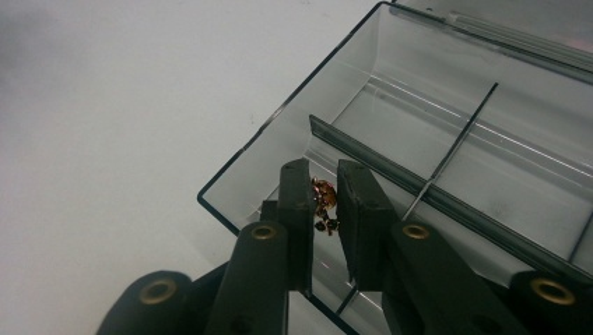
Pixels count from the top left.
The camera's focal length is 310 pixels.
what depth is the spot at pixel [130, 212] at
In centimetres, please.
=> 16.4 cm
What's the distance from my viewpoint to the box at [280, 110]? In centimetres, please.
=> 12.0 cm
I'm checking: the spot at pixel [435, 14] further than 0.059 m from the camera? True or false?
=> true
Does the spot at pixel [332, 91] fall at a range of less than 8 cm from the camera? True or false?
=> false
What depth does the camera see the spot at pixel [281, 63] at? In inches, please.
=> 7.6 in
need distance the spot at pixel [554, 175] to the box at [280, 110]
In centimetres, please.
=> 12.4 cm
